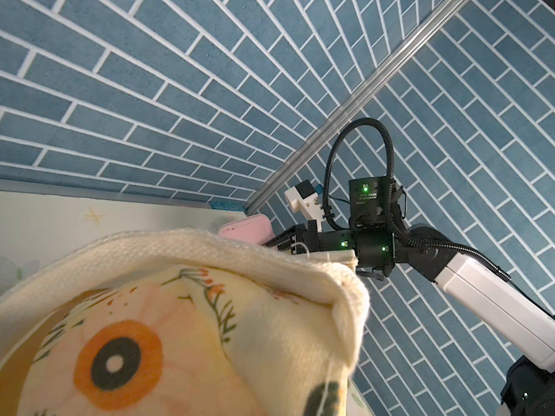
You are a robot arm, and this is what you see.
Q: Range to the spot at pixel column 4, row 87? Round it. Answer in a sentence.
A: From where the picture was taken, the spot at pixel column 4, row 87 is about 14 in away.
Q: Next: depth of the spot at pixel column 527, row 198 minus depth of the spot at pixel column 59, row 88. Round it. Answer in a sentence.
A: In this image, the spot at pixel column 527, row 198 is behind the spot at pixel column 59, row 88 by roughly 11 in.
Q: Give me the range from the camera to the spot at pixel column 316, row 20. Round it. Answer in a sentence.
A: Relative to the camera, the spot at pixel column 316, row 20 sits at a depth of 22 in.
Q: need distance the spot at pixel column 59, row 88 to the spot at pixel column 14, row 50
Round it. Answer in a sentence.
A: Between the spot at pixel column 59, row 88 and the spot at pixel column 14, row 50, the distance is 2 in.
Q: How far from the spot at pixel column 528, row 223 is the spot at pixel column 527, row 198? Round it. Answer in a sentence.
A: Between the spot at pixel column 527, row 198 and the spot at pixel column 528, row 223, the distance is 2 in.
Q: Depth reading at the spot at pixel column 462, row 365? Round it. Answer in a sentence.
A: The spot at pixel column 462, row 365 lies at roughly 28 in from the camera.
